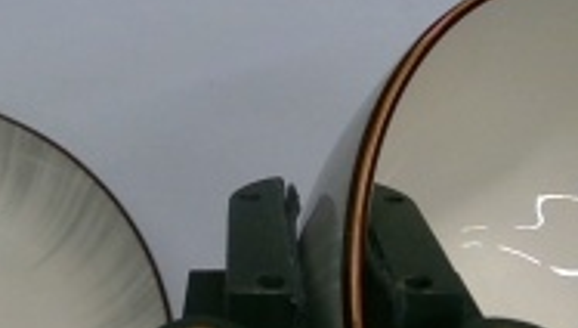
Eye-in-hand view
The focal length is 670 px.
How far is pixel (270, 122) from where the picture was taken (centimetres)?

26

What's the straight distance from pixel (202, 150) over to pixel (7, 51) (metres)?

0.08

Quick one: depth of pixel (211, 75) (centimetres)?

26

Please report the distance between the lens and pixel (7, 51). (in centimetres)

25

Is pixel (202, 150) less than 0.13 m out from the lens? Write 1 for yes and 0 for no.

0

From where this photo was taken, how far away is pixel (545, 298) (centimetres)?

14

